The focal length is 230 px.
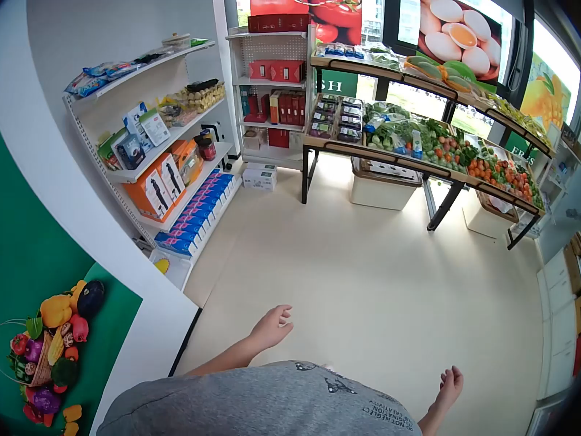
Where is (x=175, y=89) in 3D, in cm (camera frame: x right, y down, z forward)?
(-76.0, -86.3, 117.4)

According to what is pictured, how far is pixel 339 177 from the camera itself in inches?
79.86

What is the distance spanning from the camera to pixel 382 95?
150.8cm

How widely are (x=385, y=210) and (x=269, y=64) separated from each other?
150.9cm

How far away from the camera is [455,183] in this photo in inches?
52.00

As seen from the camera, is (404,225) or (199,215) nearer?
(199,215)

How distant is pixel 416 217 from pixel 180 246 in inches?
72.80

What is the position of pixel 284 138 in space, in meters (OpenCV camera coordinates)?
(-0.052, -0.748, 2.028)

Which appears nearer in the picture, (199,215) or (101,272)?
(101,272)

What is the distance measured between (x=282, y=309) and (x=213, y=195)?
1276 millimetres

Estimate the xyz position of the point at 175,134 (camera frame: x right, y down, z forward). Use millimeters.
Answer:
(-597, -442, 1007)

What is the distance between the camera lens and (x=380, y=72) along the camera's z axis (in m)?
1.122

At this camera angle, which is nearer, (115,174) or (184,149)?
(115,174)

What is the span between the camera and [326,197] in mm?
1891

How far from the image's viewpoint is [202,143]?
4.540 ft

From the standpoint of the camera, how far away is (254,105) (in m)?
1.903

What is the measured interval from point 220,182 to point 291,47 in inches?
50.14

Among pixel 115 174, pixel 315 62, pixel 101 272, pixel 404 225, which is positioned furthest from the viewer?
pixel 404 225

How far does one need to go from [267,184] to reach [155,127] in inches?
43.07

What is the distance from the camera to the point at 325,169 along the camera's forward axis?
2094mm

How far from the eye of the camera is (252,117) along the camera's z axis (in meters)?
1.911

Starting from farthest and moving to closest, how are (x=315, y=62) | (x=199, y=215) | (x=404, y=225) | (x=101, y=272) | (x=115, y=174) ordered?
1. (x=404, y=225)
2. (x=199, y=215)
3. (x=315, y=62)
4. (x=115, y=174)
5. (x=101, y=272)

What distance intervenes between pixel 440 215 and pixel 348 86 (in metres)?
1.395
